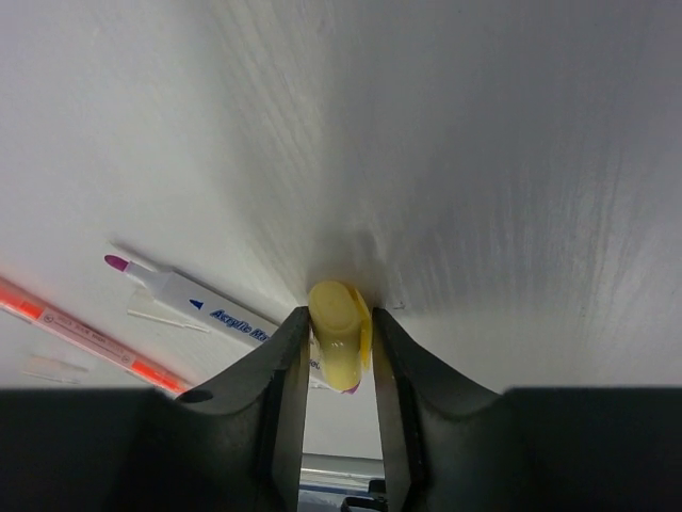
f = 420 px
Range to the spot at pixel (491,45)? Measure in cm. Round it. Roughly 8 cm from the viewpoint.
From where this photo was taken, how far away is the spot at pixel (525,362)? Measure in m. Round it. Depth: 0.16 m.
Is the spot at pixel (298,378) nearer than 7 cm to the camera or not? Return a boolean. false
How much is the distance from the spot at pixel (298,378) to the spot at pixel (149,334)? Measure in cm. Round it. ~12 cm
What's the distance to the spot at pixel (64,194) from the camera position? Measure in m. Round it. Somewhere near 0.13 m.
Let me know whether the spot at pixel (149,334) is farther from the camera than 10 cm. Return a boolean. true
